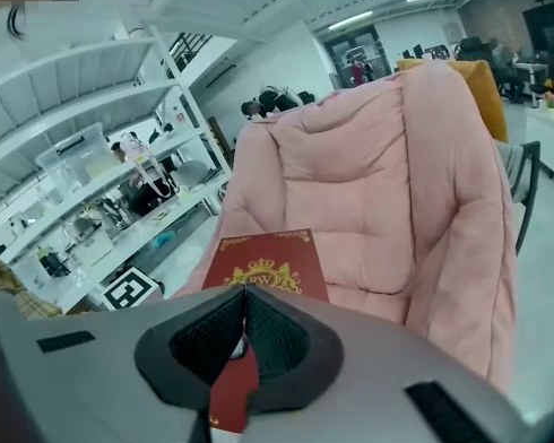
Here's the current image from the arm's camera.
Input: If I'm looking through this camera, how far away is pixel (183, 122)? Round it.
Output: 100 cm
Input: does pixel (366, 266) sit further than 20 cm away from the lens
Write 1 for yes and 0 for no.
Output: 1
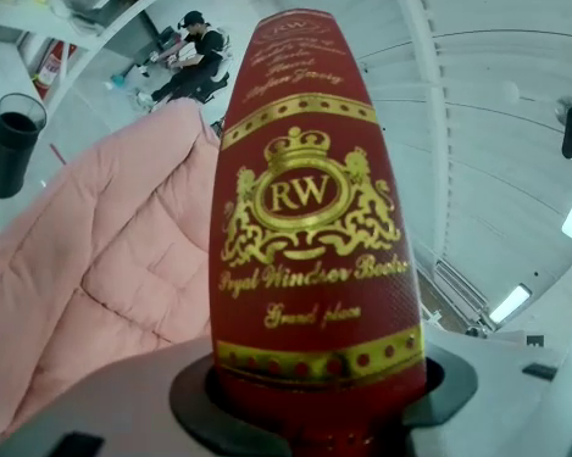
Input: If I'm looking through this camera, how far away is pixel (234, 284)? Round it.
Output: 7 cm
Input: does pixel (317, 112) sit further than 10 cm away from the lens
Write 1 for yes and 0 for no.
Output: 0
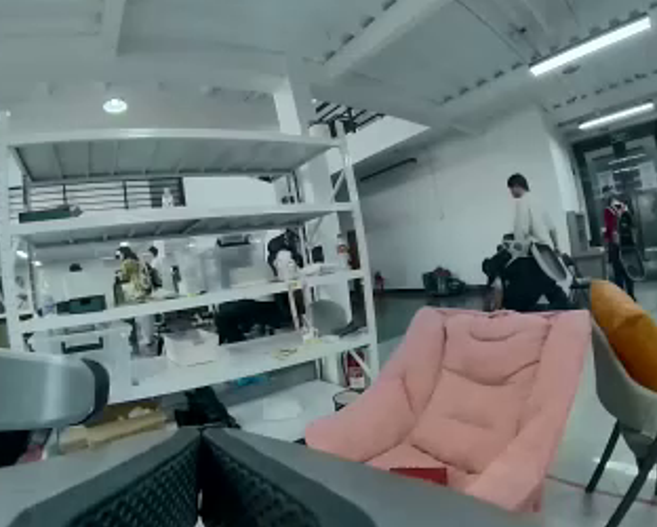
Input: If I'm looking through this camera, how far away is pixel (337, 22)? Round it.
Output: 224 cm
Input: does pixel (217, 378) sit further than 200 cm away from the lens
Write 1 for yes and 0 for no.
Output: 0
